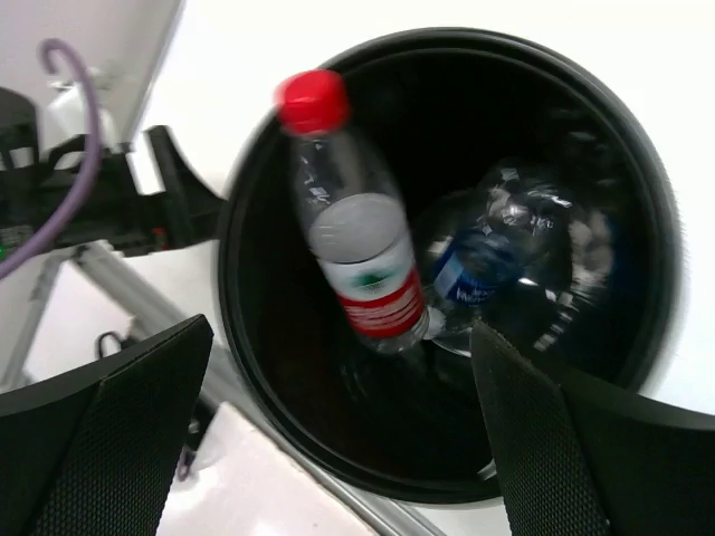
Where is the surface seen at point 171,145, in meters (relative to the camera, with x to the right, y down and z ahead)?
(-0.152, -0.105, 0.354)

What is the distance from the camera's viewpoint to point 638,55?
0.407 metres

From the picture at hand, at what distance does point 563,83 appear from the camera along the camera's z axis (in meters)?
0.195

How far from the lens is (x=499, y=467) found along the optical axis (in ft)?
0.388

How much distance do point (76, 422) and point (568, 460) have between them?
0.090 m

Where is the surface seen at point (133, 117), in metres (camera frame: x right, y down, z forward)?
(-0.356, -0.249, 0.687)

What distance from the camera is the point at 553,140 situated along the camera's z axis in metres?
0.244

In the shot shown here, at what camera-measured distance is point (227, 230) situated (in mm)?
265

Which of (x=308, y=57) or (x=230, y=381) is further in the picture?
(x=230, y=381)

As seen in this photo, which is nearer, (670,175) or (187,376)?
(187,376)

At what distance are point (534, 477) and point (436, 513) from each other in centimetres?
44.3

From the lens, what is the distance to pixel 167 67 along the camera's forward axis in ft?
2.143

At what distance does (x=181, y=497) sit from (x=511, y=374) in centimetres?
66.1

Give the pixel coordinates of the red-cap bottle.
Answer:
[358,257]

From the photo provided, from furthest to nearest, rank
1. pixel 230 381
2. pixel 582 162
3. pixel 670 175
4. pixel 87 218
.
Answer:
pixel 230 381, pixel 670 175, pixel 87 218, pixel 582 162

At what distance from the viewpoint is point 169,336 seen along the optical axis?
4.72 inches

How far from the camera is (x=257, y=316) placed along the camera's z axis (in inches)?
10.95

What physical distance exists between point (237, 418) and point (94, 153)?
0.388m
